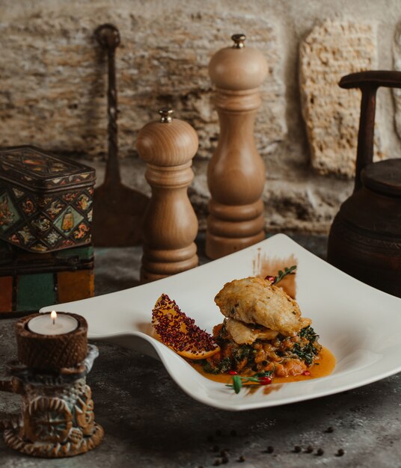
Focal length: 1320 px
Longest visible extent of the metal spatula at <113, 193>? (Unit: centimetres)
23.6 cm
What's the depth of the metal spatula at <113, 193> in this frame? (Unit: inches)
55.2 in
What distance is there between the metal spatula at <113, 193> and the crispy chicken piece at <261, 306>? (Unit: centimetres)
36.5 cm
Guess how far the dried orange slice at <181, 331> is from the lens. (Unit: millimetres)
1132 mm
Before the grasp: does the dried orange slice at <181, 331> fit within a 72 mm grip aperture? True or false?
true
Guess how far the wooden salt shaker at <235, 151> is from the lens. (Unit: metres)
1.338 m
